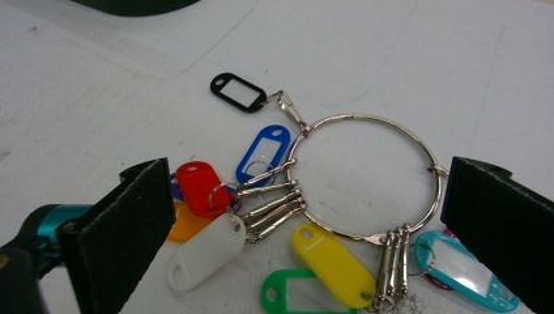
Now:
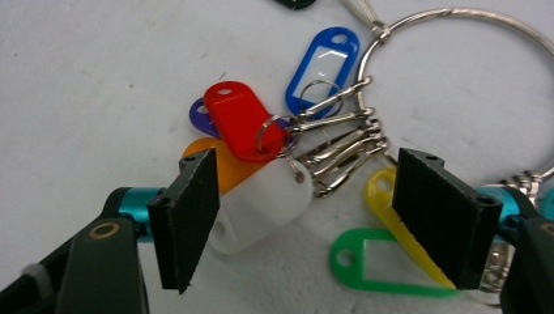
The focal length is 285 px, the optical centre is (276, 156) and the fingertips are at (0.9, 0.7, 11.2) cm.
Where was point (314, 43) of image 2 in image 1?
[259, 136]
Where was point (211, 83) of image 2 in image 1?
[182, 162]
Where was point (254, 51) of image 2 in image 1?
[216, 140]
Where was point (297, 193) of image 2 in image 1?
[234, 239]
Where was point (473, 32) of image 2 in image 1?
[370, 129]
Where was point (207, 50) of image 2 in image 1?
[182, 139]
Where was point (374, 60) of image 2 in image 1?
[301, 148]
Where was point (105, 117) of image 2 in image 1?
[98, 186]
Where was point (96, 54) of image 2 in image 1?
[99, 140]
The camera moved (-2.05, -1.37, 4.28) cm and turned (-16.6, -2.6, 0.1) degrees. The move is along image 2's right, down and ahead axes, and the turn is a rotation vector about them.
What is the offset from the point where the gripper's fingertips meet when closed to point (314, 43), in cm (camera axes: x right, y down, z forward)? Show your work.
Match in image 1: (259, 136)
Lens distortion: small
Corrected for the turn = (259, 136) rotated by (16.6, 2.6, -0.1) degrees = (271, 49)
Disparity in x = 271 - 314 = -43 px
Pixels from centre = 271 - 276 = -5 px
Depth = (focal length * move right - pixels from centre * move ahead) / disparity = (285 * (-2.05) - (-5) * 4.28) / (-43) = (-584.25 - (-21.4)) / (-43) = -562.85 / (-43) = 13.1 cm
Right of the camera = (x - centre x) * depth / focal length = (314 - 276) * 13.1 / 285 = 1.7 cm
Down from the camera = (y - centre y) * depth / focal length = (43 - 156) * 13.1 / 285 = -5.2 cm
From the fingertips = (right, down, depth) - fingertips = (1.7, -5.2, 13.1) - (0.9, 0.7, 11.2) = (0.8, -5.9, 1.9) cm
If I closed now, would that point be between the fingertips? no
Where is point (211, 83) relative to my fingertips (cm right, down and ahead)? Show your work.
Match in image 1: (182, 162)
Lens distortion: small
Corrected for the turn = (182, 162) rotated by (16.6, 2.6, -0.1) degrees = (193, 78)
Disparity in x = 193 - 211 = -18 px
Pixels from centre = 193 - 276 = -83 px
Depth = (focal length * move right - pixels from centre * move ahead) / disparity = (285 * (-2.05) - (-83) * 4.28) / (-18) = (-584.25 - (-355.24)) / (-18) = -229.01 / (-18) = 12.7 cm
Right of the camera = (x - centre x) * depth / focal length = (211 - 276) * 12.7 / 285 = -2.9 cm
Down from the camera = (y - centre y) * depth / focal length = (83 - 156) * 12.7 / 285 = -3.3 cm
From the fingertips = (right, down, depth) - fingertips = (-2.9, -3.3, 12.7) - (0.9, 0.7, 11.2) = (-3.8, -4.0, 1.5) cm
If I closed now, would that point be between the fingertips? no
